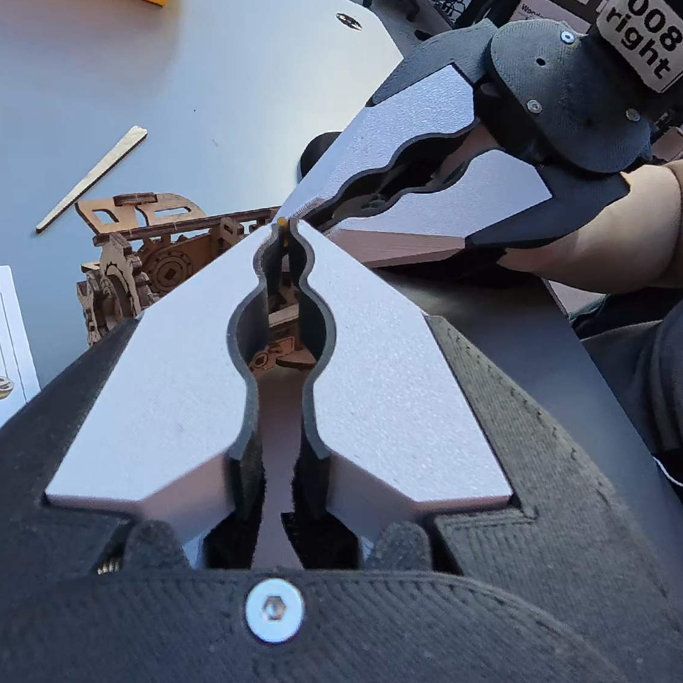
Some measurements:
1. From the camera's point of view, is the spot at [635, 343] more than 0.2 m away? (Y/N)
Y
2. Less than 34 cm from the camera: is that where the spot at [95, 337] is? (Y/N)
Y
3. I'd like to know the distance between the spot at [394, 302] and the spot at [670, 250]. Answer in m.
0.372 m
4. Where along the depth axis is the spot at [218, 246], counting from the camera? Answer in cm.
15.9 cm
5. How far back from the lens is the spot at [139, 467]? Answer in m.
0.069 m
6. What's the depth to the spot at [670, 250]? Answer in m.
0.386 m
